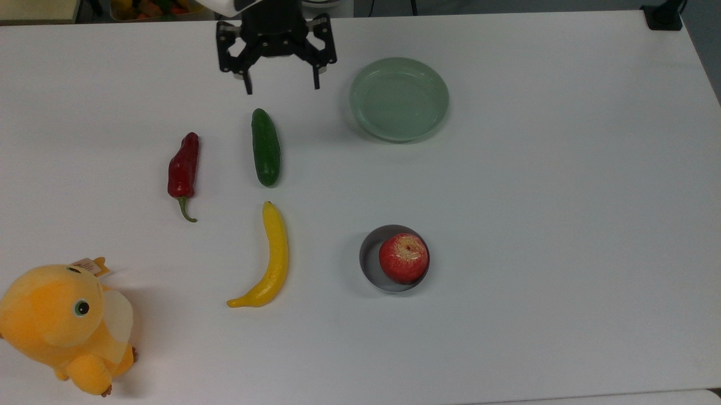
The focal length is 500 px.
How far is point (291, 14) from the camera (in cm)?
57.7
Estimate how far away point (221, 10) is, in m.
0.504
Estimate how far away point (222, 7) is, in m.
0.500
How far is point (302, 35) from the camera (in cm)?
62.2
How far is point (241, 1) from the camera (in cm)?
50.9
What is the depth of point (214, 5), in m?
0.504
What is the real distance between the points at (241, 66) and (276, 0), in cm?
12.5
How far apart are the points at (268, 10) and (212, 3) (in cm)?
7.4
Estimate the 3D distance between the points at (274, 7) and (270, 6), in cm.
0.5
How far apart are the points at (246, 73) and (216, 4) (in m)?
0.165
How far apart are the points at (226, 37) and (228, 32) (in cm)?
0.8
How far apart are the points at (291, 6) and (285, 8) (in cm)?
0.9
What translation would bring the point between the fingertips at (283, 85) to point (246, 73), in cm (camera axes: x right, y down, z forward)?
-4.2, -0.6, -3.9
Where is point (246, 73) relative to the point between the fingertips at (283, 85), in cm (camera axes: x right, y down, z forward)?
-4.2, -0.7, -3.9
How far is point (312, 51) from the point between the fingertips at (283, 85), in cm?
6.7
